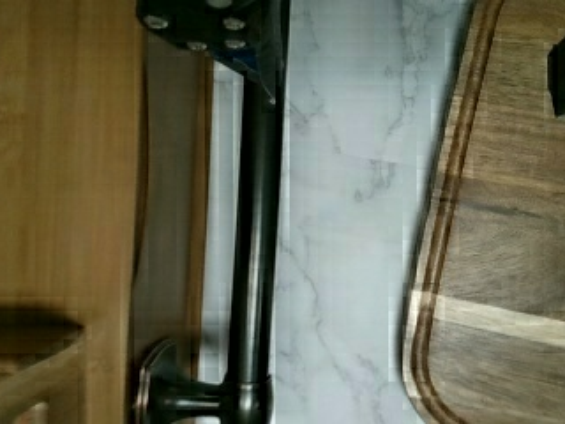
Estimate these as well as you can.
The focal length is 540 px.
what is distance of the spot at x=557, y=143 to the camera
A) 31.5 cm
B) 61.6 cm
A
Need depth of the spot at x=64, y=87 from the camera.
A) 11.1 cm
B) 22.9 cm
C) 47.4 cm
B
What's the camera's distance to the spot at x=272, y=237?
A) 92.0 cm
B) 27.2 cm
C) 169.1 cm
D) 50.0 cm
B
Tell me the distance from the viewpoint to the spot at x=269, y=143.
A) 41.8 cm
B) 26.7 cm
B
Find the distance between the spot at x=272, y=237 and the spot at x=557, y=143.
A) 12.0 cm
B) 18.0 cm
B
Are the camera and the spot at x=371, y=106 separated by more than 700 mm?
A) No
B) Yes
A
